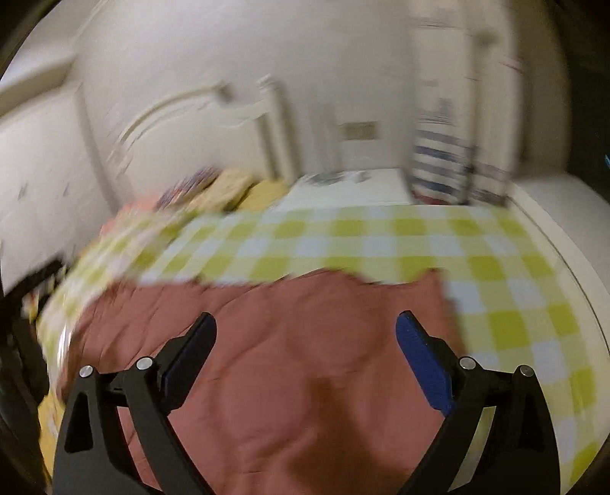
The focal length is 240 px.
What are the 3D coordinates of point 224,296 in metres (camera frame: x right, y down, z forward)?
(-0.114, 0.061, 0.310)

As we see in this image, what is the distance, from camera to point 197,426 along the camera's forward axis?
16.1cm

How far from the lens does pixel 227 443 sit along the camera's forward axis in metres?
0.148

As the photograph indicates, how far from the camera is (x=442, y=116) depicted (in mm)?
604

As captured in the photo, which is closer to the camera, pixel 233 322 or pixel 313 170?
pixel 233 322

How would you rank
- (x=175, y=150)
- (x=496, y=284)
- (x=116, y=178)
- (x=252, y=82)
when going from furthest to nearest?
(x=116, y=178) → (x=175, y=150) → (x=252, y=82) → (x=496, y=284)

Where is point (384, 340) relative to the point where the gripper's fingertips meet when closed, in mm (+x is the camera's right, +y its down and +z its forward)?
(75, 49, 78)

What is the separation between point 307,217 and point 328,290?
0.250 meters

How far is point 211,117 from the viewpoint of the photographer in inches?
41.40

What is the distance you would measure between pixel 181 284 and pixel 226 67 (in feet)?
3.873

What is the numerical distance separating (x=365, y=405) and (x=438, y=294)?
135 mm

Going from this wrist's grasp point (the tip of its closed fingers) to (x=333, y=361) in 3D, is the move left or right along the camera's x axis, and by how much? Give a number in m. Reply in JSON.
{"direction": "right", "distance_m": 0.024}

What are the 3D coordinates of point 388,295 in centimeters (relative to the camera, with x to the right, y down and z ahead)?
(8.7, 4.5, 23.5)

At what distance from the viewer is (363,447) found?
13.3 centimetres

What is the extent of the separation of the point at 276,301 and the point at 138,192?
187.3 cm

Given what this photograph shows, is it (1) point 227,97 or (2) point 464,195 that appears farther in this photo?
(1) point 227,97

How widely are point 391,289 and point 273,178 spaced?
3.641 feet

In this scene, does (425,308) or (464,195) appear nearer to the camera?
(425,308)

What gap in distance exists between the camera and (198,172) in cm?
109.2

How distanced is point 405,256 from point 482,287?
0.424ft

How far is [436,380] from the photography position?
64mm

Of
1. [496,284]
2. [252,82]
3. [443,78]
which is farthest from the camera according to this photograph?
[252,82]

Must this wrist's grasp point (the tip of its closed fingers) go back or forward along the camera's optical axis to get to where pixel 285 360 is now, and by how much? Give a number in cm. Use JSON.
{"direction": "forward", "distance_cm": 8.6}

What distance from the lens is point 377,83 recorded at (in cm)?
82.9

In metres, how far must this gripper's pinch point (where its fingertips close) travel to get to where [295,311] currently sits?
0.140

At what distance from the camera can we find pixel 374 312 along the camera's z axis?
0.231 m

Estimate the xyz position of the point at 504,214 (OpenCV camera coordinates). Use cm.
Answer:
(42.1, -8.0, 36.3)
